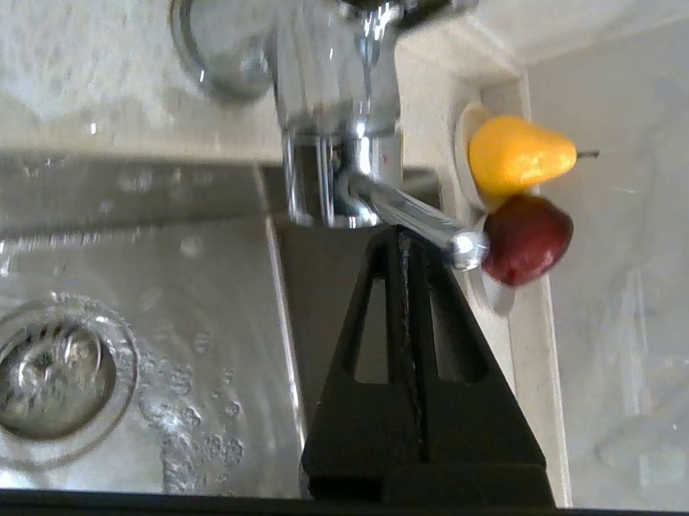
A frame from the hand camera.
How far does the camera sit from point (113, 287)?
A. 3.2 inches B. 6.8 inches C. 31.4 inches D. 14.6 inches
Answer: D
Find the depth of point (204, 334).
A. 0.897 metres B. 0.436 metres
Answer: B
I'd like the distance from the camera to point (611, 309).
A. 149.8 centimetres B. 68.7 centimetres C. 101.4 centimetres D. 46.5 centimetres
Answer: D
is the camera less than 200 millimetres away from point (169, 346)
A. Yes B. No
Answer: B
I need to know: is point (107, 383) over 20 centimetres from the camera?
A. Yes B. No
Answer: A
